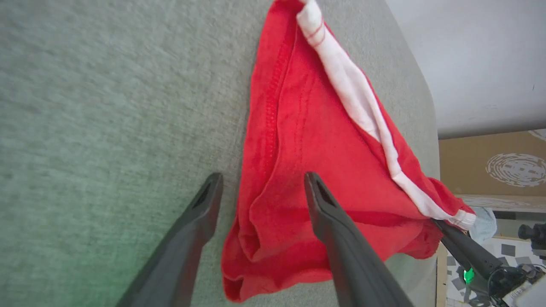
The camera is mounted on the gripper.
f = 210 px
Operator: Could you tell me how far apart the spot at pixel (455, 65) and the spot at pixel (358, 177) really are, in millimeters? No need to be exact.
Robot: approx. 671 mm
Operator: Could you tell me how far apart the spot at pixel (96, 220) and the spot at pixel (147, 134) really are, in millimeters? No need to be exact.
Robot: approx. 38 mm
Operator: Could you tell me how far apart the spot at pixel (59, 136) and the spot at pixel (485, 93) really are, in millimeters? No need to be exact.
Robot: approx. 1013 mm
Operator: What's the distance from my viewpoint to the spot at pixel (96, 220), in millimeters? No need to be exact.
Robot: approx. 78 mm
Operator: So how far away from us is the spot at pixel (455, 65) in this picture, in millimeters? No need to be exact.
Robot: approx. 594 mm
